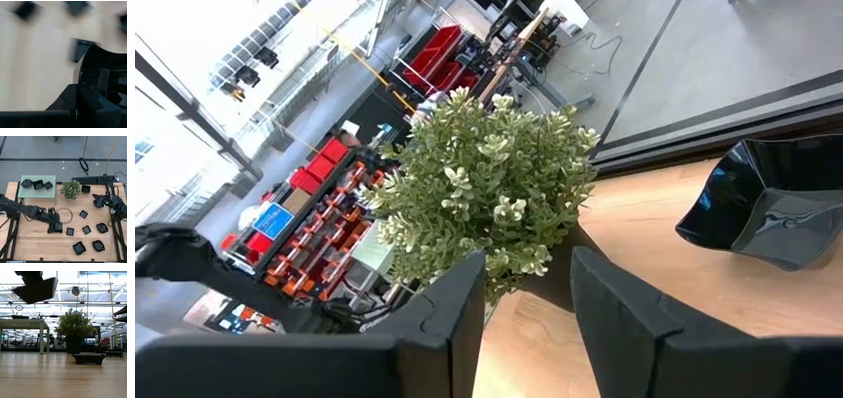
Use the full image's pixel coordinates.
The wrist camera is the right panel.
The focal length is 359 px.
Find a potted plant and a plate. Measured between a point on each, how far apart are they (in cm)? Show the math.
Potted plant: at (490, 189), depth ~ 24.5 cm
Plate: at (775, 210), depth ~ 24.6 cm
Offset in the image plane ~ 19.9 cm
Depth offset = 24.6 - 24.5 = 0.1 cm
Straight-line distance = sqrt(offset in the image plane**2 + depth offset**2) = sqrt(19.9**2 + 0.1**2) = 19.9 cm
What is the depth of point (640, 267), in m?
0.309
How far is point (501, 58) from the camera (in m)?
2.827
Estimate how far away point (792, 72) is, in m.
1.447
